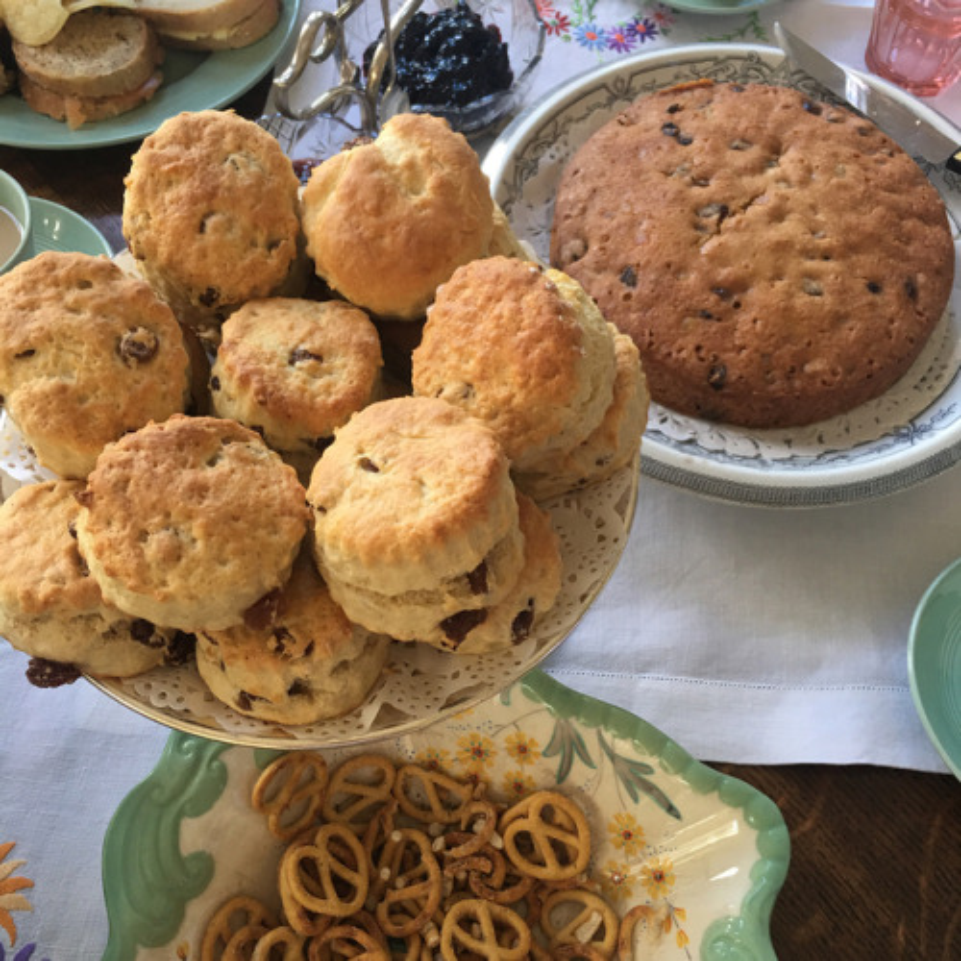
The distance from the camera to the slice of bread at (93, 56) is 72.4 cm.
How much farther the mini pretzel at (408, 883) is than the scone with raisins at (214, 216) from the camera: 8.8 cm.
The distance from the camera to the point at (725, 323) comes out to 62.1 cm.
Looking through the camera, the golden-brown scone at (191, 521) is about 43.2 cm away.
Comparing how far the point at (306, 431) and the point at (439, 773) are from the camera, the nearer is the point at (306, 431).
